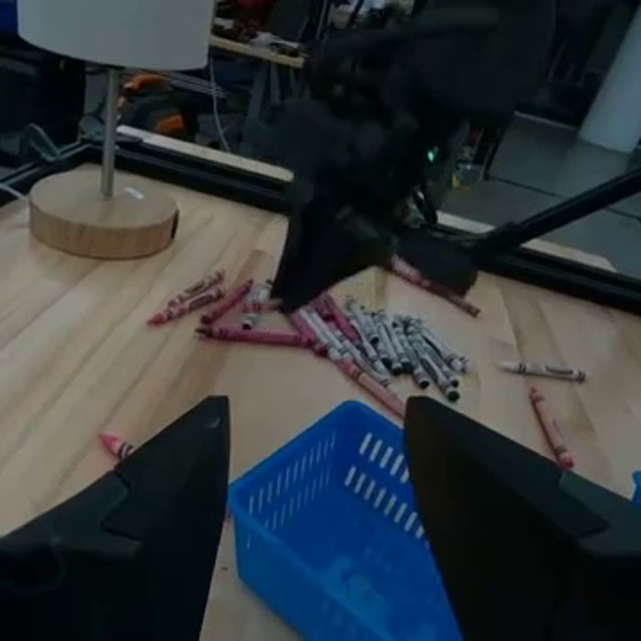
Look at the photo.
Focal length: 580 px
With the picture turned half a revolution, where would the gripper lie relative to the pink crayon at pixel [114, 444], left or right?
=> left
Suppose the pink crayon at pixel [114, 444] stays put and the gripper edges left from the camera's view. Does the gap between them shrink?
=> yes
